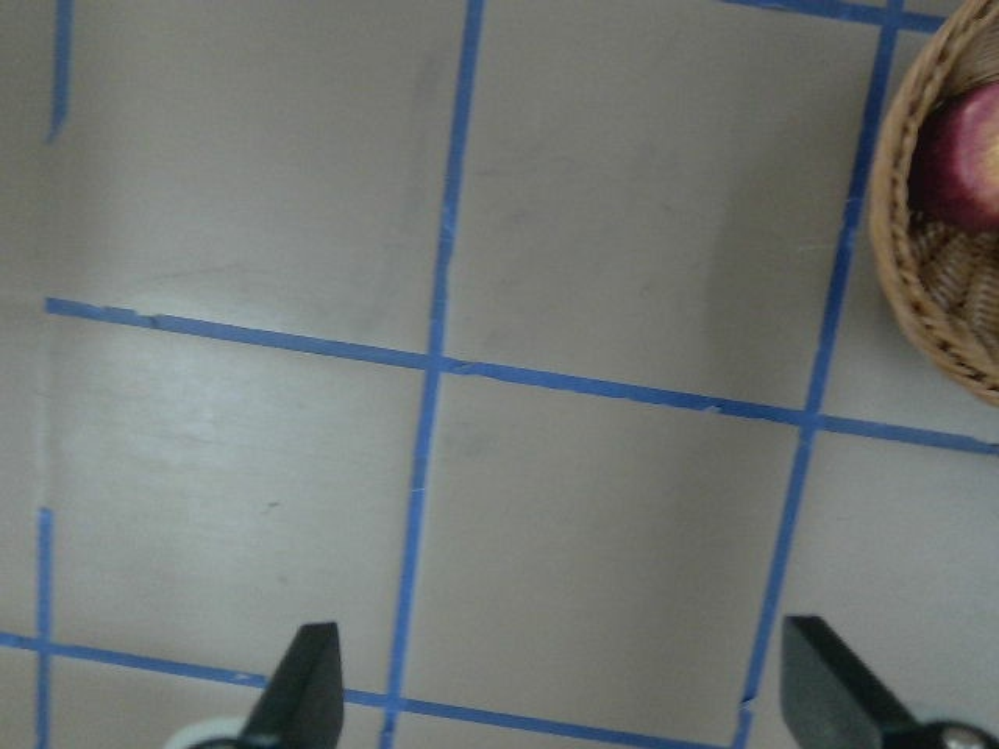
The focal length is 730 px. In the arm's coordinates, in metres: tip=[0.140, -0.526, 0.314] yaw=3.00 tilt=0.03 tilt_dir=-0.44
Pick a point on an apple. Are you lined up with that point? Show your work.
Apple: at (956, 159)
Where the gripper would land: (538, 418)
Error right in the image: about 0.226 m
Error up in the image: about 0.146 m
Image right, in the arm's axes = (cos(yaw), sin(yaw)) = (cos(3.00), sin(3.00)) = (-0.990, 0.141)
Image up, in the arm's axes = (-sin(yaw), cos(yaw)) = (-0.141, -0.990)
Move = error right * image right + error up * image up = 0.226 * (-0.990, 0.141) + 0.146 * (-0.141, -0.990) = (-0.244, -0.113) m
New position = tip + move = (0.140, -0.526) + (-0.244, -0.113) = (-0.104, -0.639) m
Distance to move = sqrt((-0.244)^2 + (-0.113)^2) = 0.269 m
Lined up (within 0.02 m)? 0.269 >= 0.02, so no
